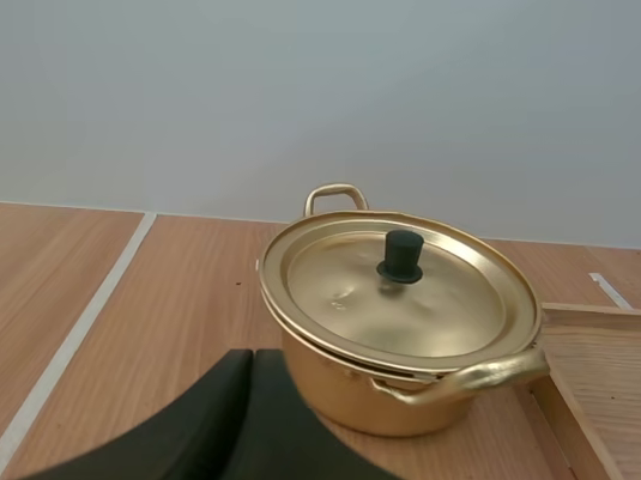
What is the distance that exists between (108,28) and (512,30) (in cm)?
34.8

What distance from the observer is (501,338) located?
252 mm

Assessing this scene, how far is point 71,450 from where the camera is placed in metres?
0.244

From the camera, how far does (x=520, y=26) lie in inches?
16.05

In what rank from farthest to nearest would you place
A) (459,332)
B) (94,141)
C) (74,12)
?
(94,141), (74,12), (459,332)

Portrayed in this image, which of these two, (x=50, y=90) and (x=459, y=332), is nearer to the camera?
(x=459, y=332)

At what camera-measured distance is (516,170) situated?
18.70 inches

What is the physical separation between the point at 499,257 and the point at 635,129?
25.2 cm

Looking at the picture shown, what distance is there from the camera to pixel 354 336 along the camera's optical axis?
245 mm

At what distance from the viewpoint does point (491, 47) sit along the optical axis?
41.6cm

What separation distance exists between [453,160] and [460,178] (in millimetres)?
22

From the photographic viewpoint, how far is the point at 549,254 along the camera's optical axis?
0.494 m

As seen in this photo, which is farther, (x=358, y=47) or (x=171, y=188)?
(x=171, y=188)

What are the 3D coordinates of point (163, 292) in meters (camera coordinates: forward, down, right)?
(0.375, 0.043, -0.128)

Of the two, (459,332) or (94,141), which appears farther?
(94,141)

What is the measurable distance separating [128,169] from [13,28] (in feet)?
0.496

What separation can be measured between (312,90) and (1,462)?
357 mm

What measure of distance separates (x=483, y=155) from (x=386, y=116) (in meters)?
0.106

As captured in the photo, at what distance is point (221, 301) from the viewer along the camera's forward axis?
373 mm

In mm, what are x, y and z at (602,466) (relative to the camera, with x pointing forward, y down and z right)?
(245, 118, 147)

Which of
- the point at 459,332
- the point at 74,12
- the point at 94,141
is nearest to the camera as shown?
the point at 459,332

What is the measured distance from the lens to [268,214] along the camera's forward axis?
494 mm

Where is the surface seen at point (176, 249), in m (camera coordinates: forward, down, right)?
(0.434, 0.009, -0.135)
